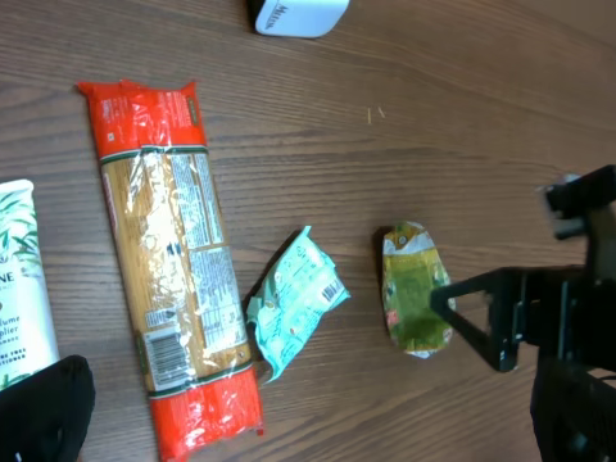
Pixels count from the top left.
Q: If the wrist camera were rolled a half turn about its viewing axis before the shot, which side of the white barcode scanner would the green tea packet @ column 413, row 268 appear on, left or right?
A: left
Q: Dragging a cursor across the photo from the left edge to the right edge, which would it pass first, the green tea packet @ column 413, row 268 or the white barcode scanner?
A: the white barcode scanner
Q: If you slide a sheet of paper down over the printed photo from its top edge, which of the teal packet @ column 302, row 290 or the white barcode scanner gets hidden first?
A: the white barcode scanner
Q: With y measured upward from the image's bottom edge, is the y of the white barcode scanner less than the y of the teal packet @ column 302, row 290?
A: no
